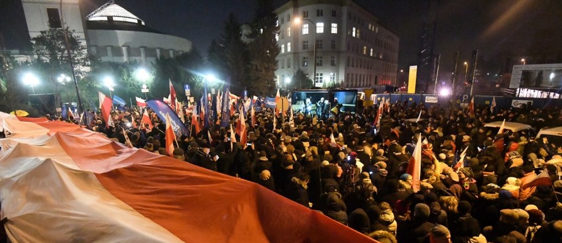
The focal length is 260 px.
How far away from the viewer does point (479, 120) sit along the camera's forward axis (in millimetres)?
10990

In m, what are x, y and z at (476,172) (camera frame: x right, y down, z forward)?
(4.00, 1.04, 5.11)

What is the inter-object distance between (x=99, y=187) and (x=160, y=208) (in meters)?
1.14

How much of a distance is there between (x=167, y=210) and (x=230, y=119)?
9.36m

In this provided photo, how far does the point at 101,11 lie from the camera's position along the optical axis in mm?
58664

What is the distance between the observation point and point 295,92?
2093 cm

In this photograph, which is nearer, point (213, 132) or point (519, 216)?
point (519, 216)

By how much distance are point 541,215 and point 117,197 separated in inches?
225

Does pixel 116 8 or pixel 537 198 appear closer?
pixel 537 198

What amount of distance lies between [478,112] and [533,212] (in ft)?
47.4

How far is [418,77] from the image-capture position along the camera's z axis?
2609 centimetres

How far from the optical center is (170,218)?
2950mm

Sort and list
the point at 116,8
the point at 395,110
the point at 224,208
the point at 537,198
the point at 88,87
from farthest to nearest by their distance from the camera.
the point at 116,8
the point at 88,87
the point at 395,110
the point at 537,198
the point at 224,208

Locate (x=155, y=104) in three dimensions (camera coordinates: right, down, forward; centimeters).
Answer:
(-376, -52, 776)

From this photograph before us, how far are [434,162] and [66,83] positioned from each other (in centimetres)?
3801

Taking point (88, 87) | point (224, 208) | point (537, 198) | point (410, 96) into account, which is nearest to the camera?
point (224, 208)

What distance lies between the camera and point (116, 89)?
37.4 metres

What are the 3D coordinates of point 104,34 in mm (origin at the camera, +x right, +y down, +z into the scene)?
(-33010, -16243, 48692)

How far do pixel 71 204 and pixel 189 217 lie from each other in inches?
54.6

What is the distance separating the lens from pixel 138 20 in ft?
206

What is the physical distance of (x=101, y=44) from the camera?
48.7 meters

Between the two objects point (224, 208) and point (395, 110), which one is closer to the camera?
point (224, 208)

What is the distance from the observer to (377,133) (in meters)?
9.71
